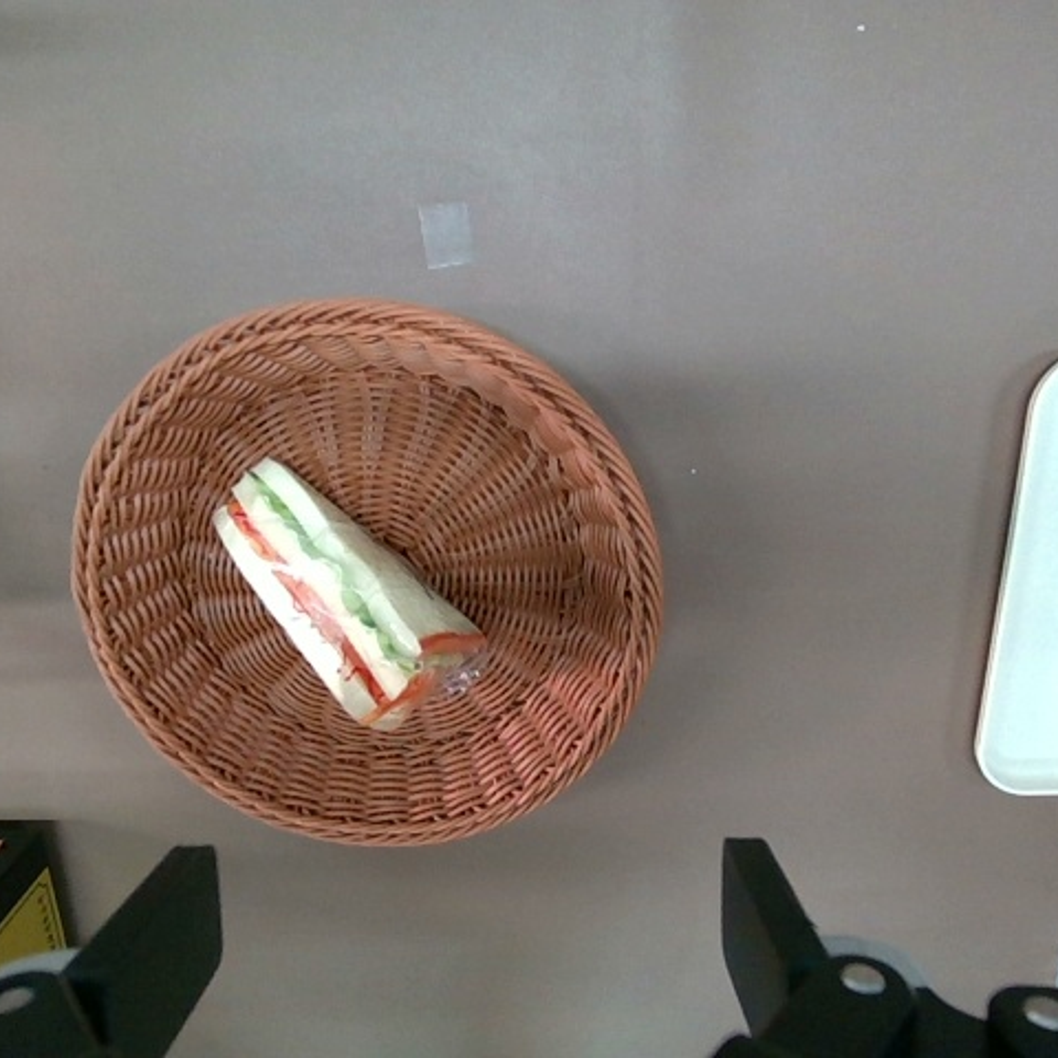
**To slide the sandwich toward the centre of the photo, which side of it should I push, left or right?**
Left.

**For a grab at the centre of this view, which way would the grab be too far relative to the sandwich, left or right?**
Right.

